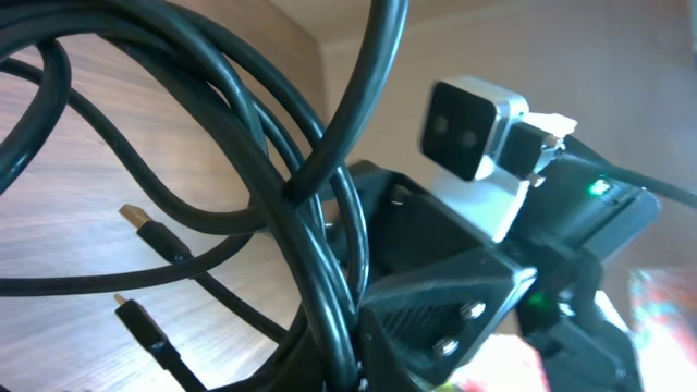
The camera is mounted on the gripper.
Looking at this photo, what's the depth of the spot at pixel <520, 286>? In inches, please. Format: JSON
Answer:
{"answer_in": 5.6}
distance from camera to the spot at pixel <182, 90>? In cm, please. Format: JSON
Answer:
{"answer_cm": 7.7}
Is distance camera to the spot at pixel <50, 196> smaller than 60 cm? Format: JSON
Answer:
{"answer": true}
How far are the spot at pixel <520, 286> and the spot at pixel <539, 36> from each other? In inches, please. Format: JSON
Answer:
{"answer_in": 32.5}
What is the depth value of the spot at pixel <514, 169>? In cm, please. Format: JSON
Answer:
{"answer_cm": 16.4}
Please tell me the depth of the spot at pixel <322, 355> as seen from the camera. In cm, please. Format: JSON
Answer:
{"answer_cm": 6.8}
